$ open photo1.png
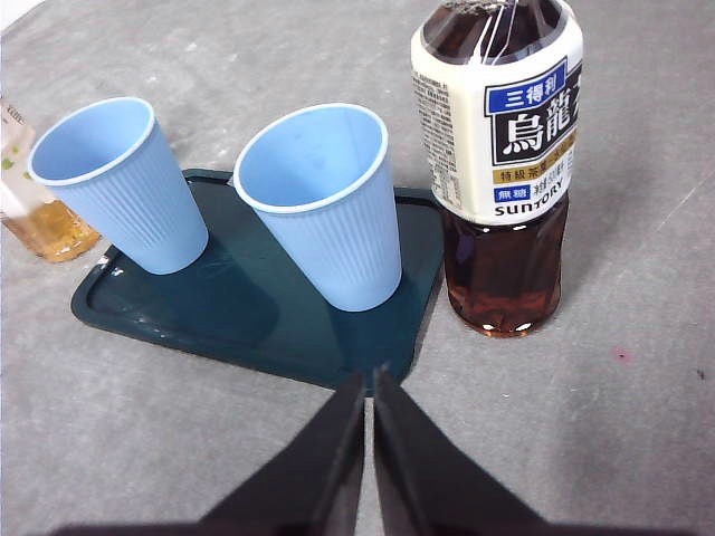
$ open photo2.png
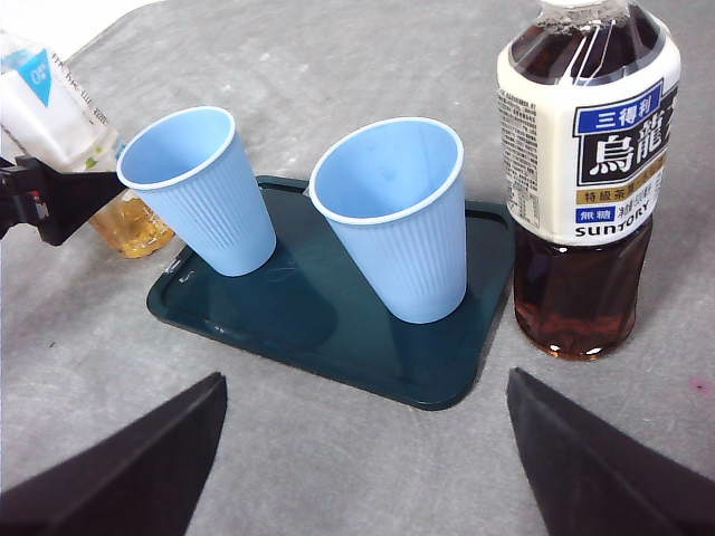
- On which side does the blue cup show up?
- left
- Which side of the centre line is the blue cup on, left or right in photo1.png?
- left
